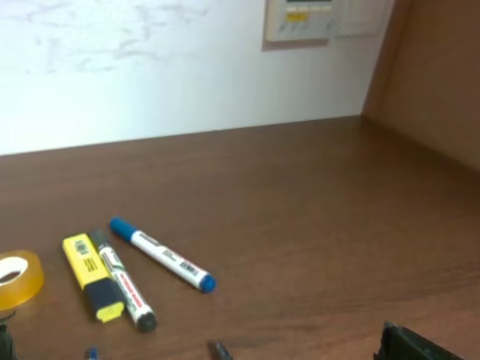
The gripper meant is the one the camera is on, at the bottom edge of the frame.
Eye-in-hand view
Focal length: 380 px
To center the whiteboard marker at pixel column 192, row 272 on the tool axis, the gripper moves 0.008 m to the left and 0.118 m down.
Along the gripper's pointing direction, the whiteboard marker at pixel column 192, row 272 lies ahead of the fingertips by 0.203 m.
